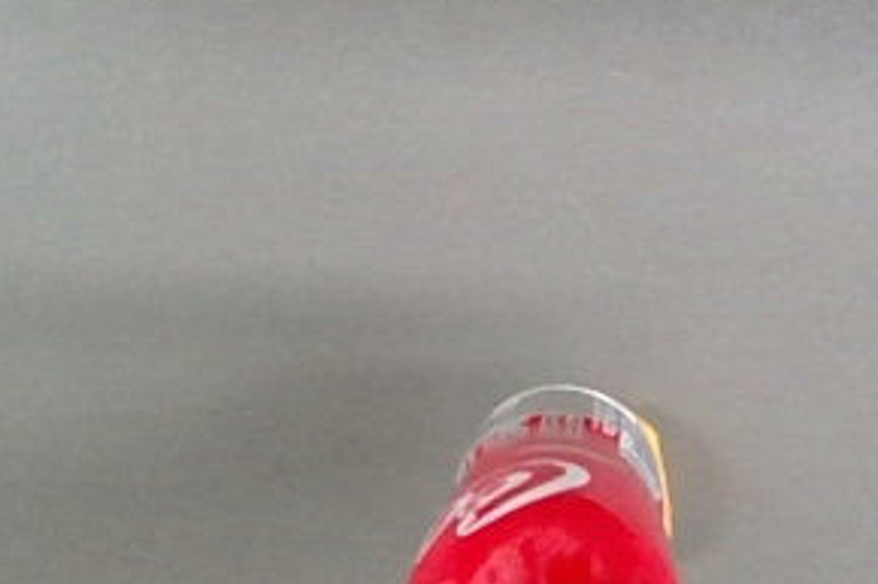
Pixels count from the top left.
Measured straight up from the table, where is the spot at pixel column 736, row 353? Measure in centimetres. 0.0 cm
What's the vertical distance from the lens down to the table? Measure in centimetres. 56.5 cm
